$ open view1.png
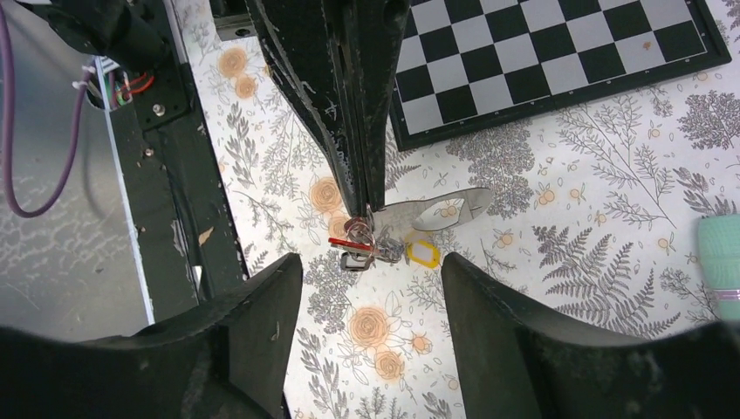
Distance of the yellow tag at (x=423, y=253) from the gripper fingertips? 243 millimetres.
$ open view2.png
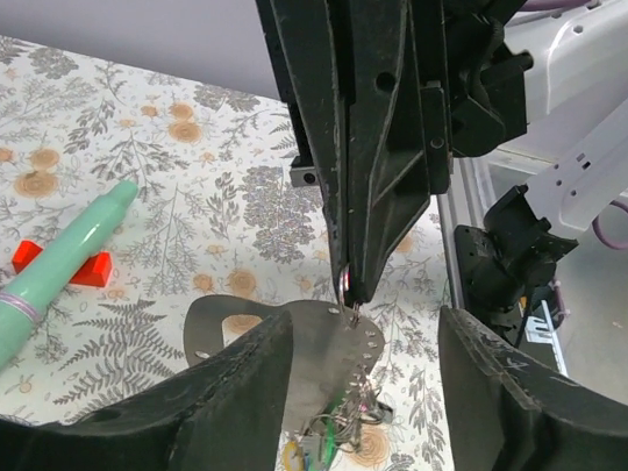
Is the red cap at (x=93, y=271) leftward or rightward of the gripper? Left.
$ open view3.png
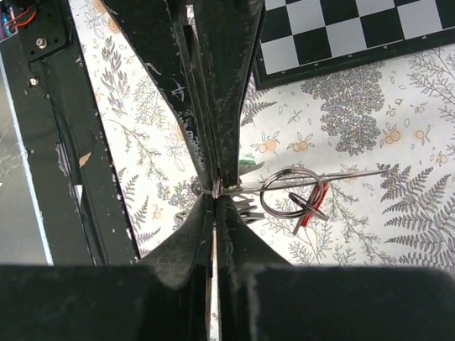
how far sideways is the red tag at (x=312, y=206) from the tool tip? Right: 104 millimetres.
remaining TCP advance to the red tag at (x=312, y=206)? 130 millimetres.
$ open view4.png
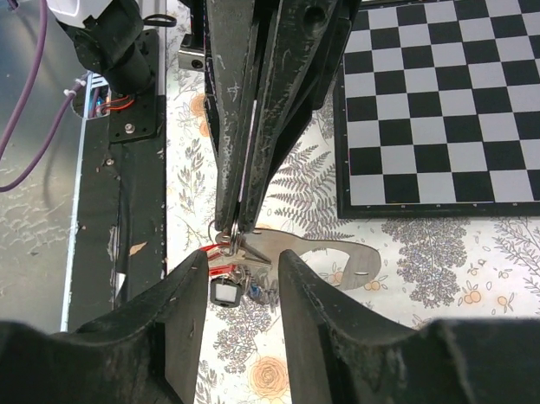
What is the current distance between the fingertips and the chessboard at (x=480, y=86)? 427 millimetres.
